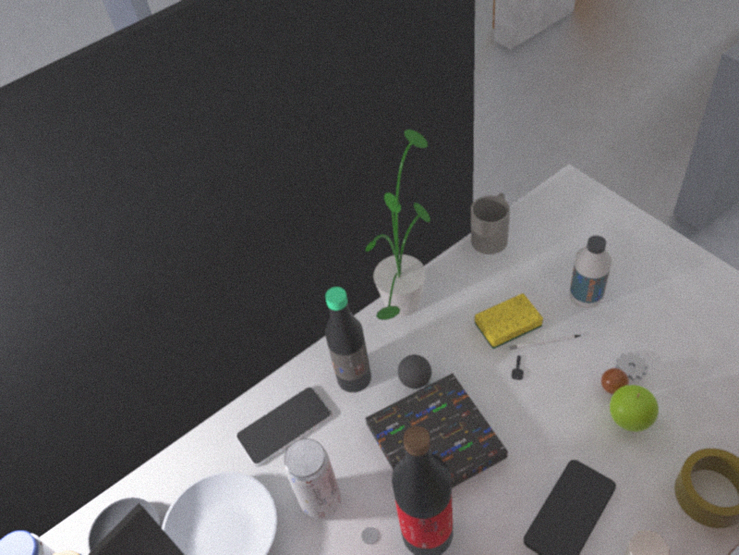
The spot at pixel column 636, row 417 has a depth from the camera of one hundred eleven centimetres.
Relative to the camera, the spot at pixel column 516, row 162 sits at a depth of two hundred eighty-eight centimetres.
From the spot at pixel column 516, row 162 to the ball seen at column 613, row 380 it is one hundred eighty-two centimetres.
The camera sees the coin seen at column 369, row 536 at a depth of one hundred nine centimetres.
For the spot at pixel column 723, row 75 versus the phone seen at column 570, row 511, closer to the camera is the phone seen at column 570, row 511.
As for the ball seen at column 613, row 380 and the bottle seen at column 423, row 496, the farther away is the ball.
